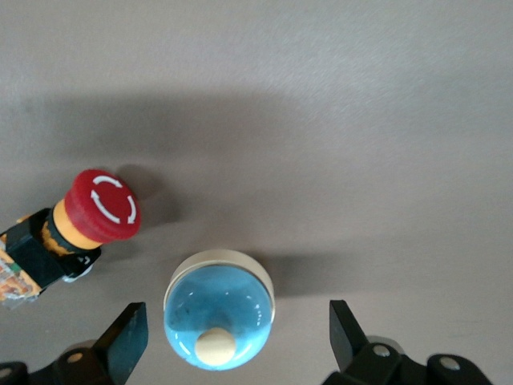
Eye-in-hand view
Please say distance from gripper finger tip until the blue bell located at column 219, row 309. I need it in cm. Number only.
1.5

